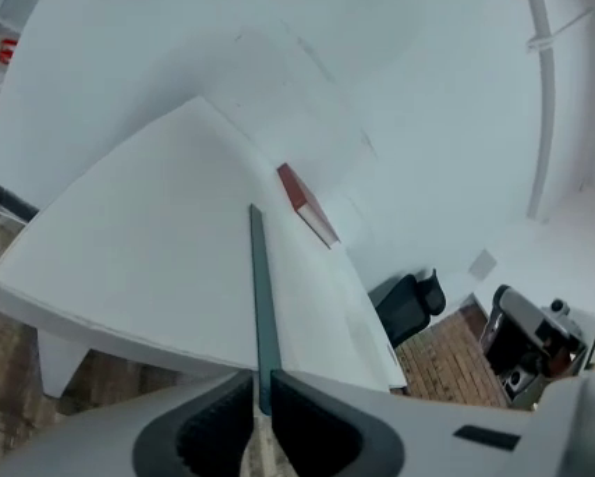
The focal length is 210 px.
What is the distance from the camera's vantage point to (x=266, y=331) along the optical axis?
4.95 inches

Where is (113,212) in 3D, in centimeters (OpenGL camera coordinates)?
(-8.7, 1.6, -7.9)

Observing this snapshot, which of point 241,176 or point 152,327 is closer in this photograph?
point 152,327

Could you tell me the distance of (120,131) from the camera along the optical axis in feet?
1.409

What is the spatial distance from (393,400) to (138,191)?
0.164 meters

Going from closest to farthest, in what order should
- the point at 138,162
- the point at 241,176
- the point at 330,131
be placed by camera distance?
the point at 138,162
the point at 241,176
the point at 330,131

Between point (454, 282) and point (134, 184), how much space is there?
193.8 cm

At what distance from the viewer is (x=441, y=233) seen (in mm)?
1062

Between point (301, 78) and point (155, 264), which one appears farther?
point (301, 78)

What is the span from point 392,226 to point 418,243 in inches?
10.27

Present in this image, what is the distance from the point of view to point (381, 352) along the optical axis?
43.5 centimetres

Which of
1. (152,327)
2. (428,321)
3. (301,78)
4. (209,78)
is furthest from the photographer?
(428,321)

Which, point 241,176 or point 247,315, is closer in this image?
point 247,315

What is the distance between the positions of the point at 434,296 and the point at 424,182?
0.828 metres

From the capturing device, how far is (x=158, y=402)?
0.172 feet

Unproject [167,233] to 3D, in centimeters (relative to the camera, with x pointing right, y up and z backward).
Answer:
(-7.1, 0.5, -10.3)

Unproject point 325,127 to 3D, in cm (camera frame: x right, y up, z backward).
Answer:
(8.8, 32.7, -60.6)

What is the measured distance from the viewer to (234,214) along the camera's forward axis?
0.618 ft

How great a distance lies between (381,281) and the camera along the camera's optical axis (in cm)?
120.8

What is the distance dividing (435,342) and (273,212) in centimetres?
187.6

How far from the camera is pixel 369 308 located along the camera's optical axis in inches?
24.72

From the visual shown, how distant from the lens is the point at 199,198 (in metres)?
0.155
